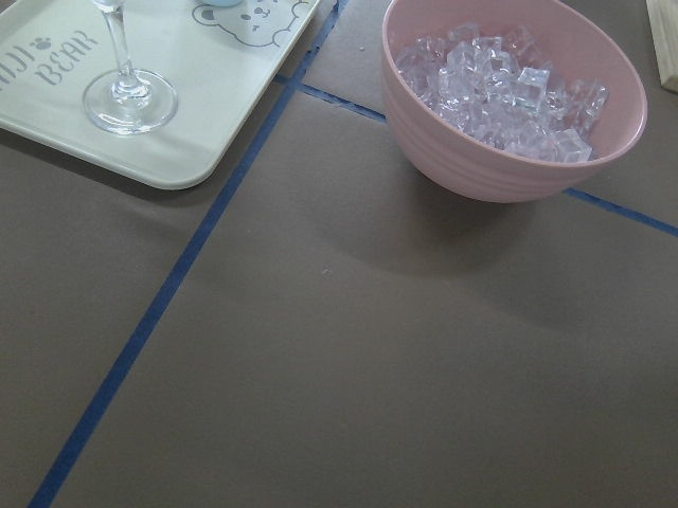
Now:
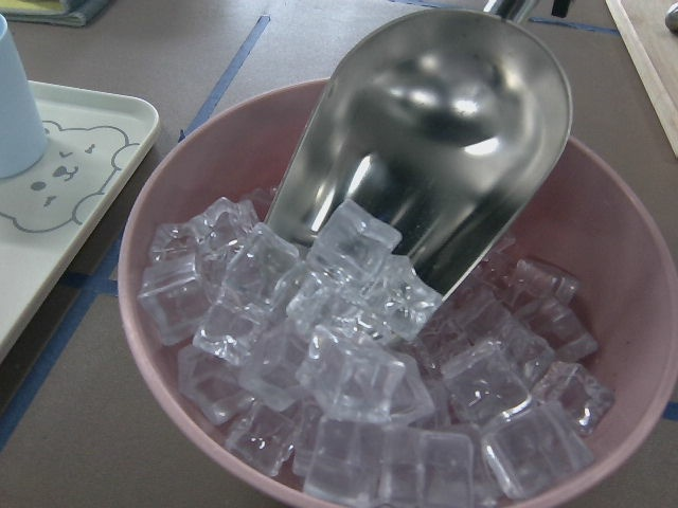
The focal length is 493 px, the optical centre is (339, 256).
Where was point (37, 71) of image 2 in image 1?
out of view
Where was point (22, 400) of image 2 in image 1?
[263, 136]
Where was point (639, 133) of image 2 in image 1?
[641, 66]
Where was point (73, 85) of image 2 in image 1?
out of view
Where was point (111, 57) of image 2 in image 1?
out of view
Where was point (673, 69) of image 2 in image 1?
[674, 26]
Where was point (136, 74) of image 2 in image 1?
out of view
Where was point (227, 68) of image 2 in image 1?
out of view
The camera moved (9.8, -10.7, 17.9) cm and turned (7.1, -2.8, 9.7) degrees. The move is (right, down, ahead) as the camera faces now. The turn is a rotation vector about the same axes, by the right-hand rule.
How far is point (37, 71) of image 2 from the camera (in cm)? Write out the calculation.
Match in image 1: out of view, so can't triangulate
Estimated depth ≈ 40.1 cm
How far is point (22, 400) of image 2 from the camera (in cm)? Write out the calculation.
Match in image 1: (263, 136)
Lens distortion: small
Corrected for the turn = (263, 136) rotated by (-7.1, 2.8, -9.7) degrees = (275, 211)
Parallax in x = 275 − 22 = 253 px
Pixels from centre = 275 − 339 = -64 px
Depth = (focal length × move right − pixels from centre × move ahead) / parallax = (493 × 9.8 − (-64) × 17.9) / 253 = (4831.4 − (-1145.6)) / 253 = 5977 / 253 = 23.6 cm
